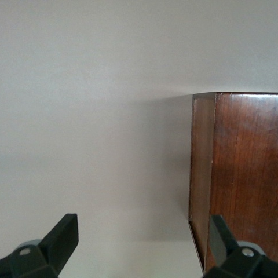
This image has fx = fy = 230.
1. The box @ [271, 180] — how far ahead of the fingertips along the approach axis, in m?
Roughly 0.216 meters.
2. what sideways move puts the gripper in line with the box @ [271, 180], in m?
Right: 0.205 meters.
